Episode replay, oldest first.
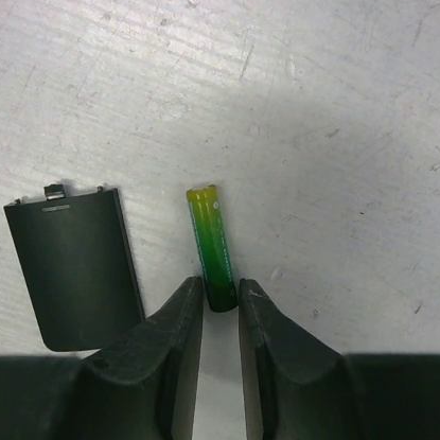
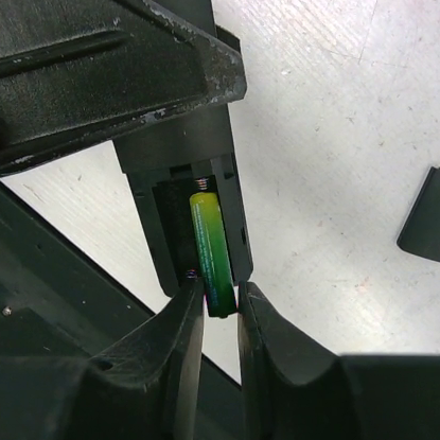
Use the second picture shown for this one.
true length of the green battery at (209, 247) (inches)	1.7
